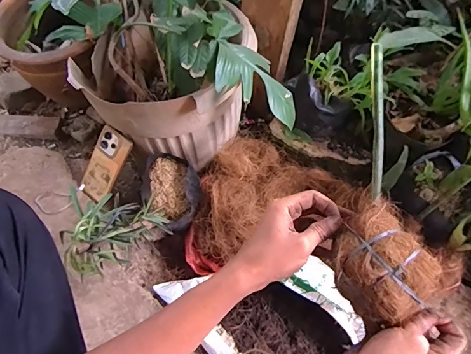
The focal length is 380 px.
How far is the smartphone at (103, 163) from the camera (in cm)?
80.7
